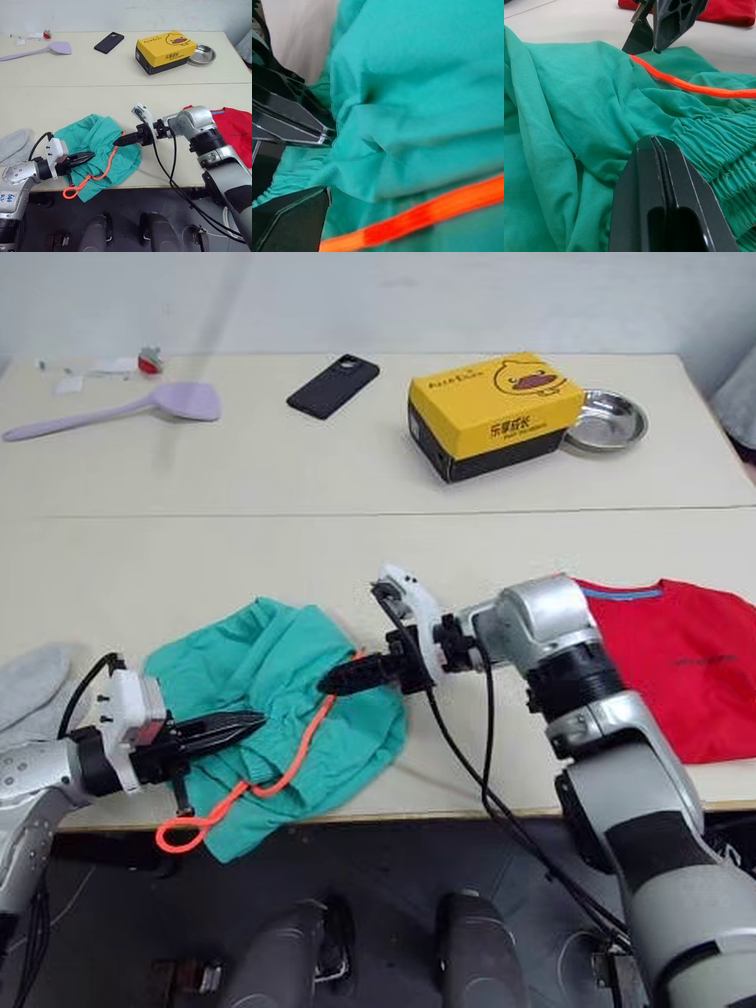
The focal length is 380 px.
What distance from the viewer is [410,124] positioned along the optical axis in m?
0.116

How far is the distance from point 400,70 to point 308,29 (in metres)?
0.250

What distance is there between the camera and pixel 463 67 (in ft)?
0.342

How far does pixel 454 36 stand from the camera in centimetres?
10.6

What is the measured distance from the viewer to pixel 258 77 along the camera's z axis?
0.628 feet

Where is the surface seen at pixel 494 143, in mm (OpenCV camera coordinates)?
(29, 4, 91)

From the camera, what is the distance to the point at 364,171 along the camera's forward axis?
136 millimetres

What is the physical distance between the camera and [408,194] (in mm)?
117

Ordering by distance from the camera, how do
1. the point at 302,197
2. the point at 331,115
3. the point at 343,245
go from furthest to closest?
the point at 331,115
the point at 343,245
the point at 302,197

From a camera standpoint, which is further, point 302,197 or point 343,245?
point 343,245

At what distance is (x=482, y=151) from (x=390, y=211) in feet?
0.143

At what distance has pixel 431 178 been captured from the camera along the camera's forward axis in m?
0.108

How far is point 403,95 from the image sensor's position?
129mm

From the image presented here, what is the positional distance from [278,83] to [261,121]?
2.0 cm

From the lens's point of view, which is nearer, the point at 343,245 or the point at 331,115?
the point at 343,245

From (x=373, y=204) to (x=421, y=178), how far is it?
28 millimetres

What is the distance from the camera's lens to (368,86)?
5.64 inches

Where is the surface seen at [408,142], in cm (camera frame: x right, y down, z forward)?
(0.9, 0.5, 11.5)

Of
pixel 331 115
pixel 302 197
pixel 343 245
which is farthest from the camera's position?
pixel 331 115

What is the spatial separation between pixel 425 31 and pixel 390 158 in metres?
0.041

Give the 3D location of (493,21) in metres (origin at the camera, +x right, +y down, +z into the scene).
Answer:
(0.029, -0.026, 0.095)

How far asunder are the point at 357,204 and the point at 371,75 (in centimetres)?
4.7
